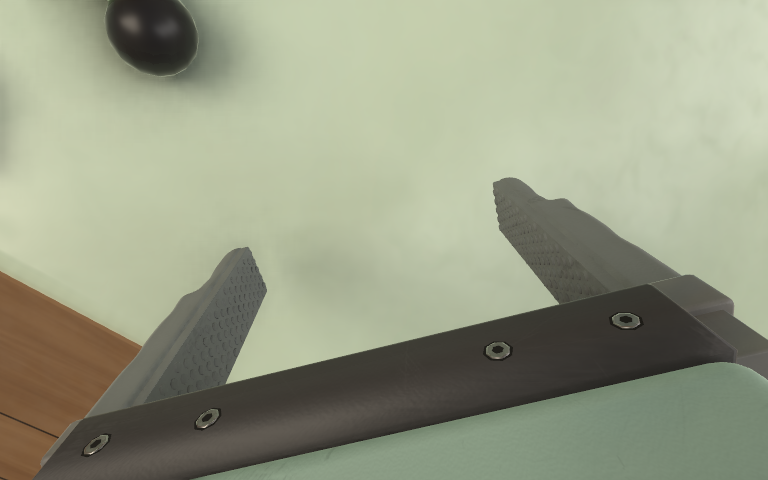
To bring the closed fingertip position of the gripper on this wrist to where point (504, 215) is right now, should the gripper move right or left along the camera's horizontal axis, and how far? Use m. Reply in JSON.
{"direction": "right", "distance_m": 0.053}

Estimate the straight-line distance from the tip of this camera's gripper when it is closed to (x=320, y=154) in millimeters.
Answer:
66

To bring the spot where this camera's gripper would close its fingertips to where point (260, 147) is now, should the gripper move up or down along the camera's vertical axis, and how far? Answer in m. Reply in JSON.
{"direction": "up", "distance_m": 0.047}

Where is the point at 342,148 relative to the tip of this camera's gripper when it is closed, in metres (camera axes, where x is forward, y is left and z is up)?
(0.039, 0.019, 0.049)

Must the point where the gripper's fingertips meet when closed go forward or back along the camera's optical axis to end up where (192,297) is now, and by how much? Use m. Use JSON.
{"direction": "back", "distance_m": 0.039}

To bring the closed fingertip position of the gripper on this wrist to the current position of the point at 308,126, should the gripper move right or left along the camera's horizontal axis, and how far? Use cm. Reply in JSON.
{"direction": "left", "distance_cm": 3.6}

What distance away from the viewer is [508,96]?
0.248 m

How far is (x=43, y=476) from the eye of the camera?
6.8 centimetres

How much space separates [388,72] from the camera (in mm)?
226

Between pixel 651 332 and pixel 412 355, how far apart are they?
3.7 centimetres

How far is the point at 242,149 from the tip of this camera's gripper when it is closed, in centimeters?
8.6

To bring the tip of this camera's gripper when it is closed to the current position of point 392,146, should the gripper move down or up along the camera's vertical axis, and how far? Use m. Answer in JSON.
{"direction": "up", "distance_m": 0.052}

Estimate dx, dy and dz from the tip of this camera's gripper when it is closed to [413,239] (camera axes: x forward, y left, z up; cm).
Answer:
(5.9, -2.2, 0.0)

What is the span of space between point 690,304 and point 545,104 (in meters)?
0.207

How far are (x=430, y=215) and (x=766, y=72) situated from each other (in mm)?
284

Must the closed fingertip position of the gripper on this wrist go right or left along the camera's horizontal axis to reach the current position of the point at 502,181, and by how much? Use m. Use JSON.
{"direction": "right", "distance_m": 0.054}

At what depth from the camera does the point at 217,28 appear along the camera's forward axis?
0.657 ft

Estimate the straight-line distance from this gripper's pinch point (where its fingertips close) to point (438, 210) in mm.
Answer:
73

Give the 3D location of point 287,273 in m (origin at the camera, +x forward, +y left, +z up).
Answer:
(0.226, 0.053, -0.018)

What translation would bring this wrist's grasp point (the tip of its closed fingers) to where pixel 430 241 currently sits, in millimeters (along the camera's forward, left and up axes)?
(62, -32, -2)
